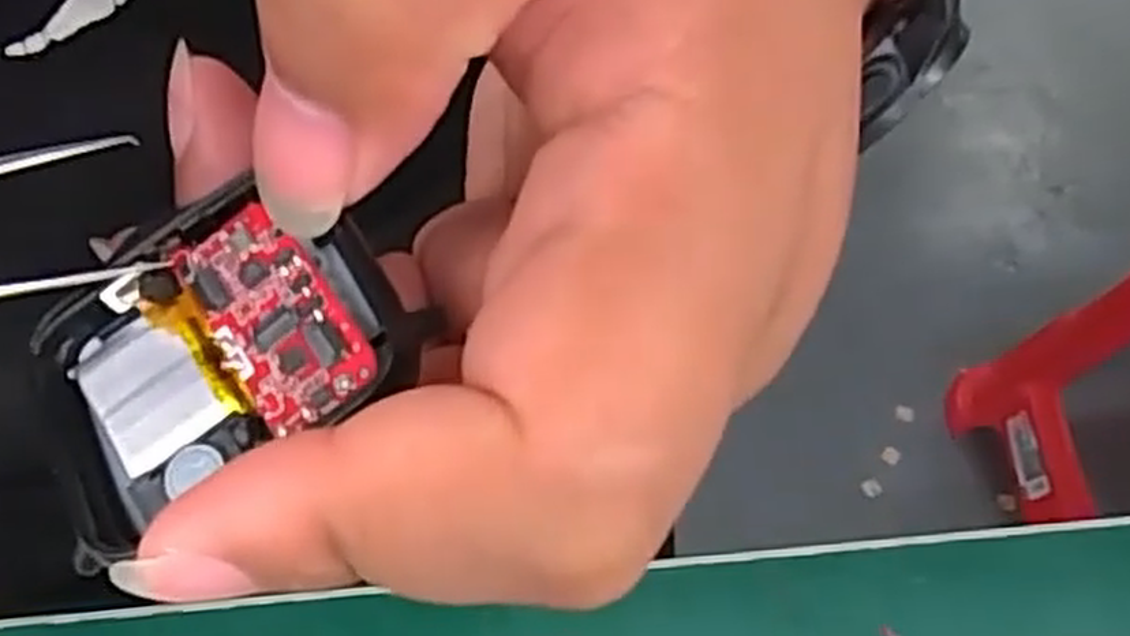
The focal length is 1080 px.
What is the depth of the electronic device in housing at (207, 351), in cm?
12.8
